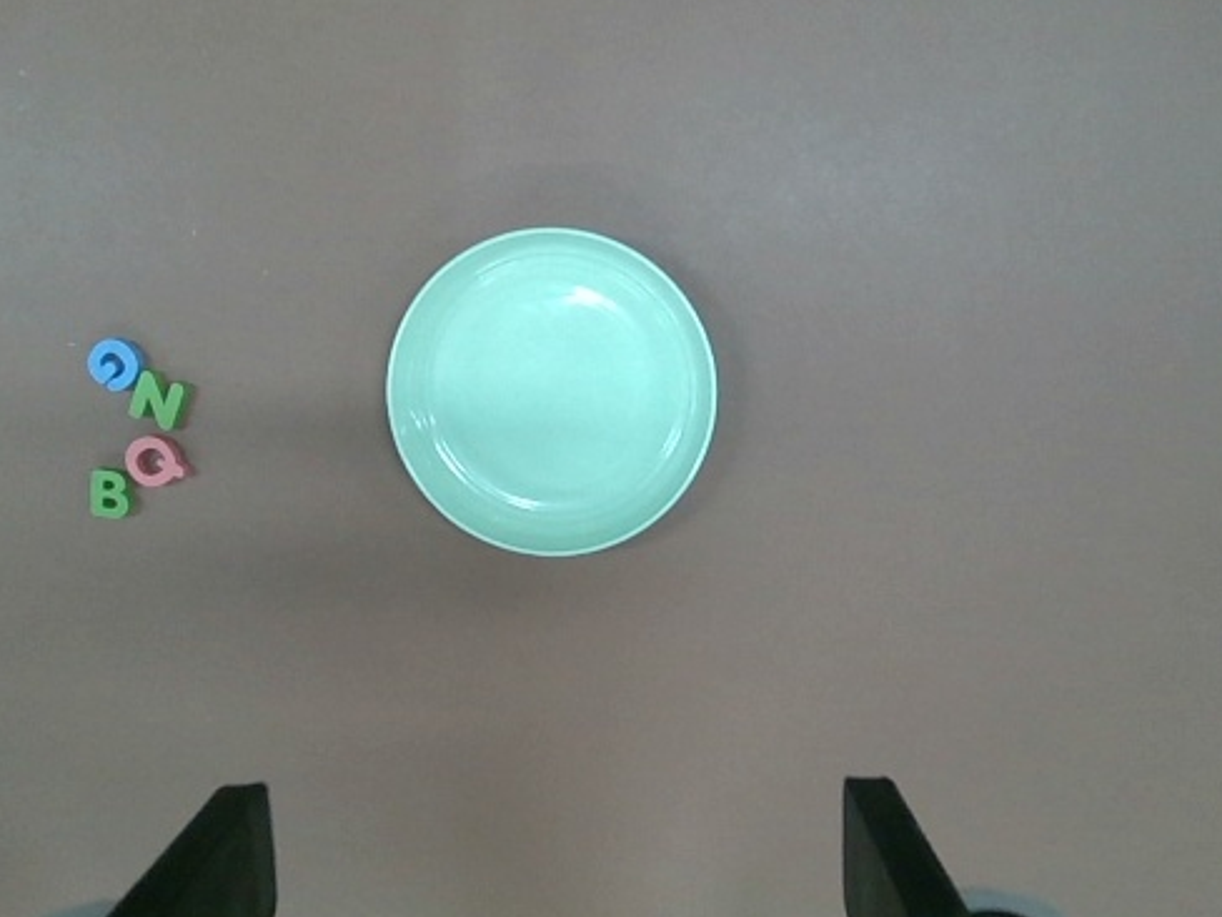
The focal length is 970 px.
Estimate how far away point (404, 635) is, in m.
0.637
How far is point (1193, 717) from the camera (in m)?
0.631
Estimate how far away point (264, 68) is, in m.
0.579
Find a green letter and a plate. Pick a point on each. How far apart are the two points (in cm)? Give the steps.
Green letter: pixel (169, 402), depth ≈ 60.9 cm
Plate: pixel (552, 367), depth ≈ 60.2 cm
Gap across the image ≈ 24.4 cm
Depth gap = 60.9 - 60.2 = 0.7 cm
Distance = √(gap across the image² + depth gap²) = √(24.4² + 0.7²) = 24.4 cm
